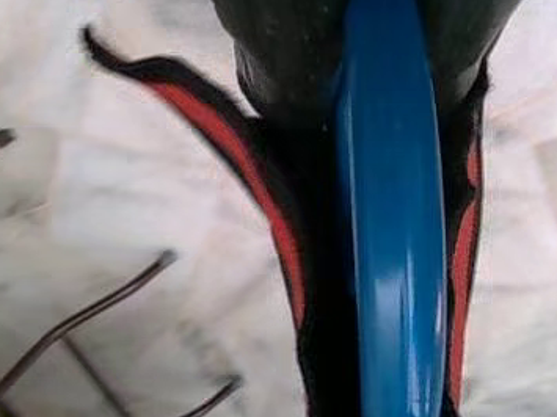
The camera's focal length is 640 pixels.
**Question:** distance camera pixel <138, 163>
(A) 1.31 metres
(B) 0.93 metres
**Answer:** B

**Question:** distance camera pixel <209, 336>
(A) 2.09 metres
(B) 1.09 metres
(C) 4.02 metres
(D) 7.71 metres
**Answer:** B

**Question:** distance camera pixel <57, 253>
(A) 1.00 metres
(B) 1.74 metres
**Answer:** A

